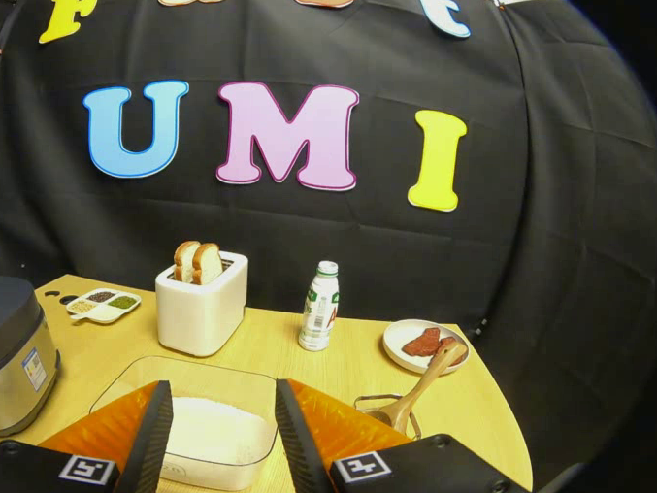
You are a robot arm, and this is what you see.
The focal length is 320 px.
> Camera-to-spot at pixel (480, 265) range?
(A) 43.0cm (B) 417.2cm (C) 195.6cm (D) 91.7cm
D
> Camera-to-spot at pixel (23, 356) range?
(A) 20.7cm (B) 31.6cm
A
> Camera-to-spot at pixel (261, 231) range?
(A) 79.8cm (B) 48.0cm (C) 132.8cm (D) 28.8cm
A
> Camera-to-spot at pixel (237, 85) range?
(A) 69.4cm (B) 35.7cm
A
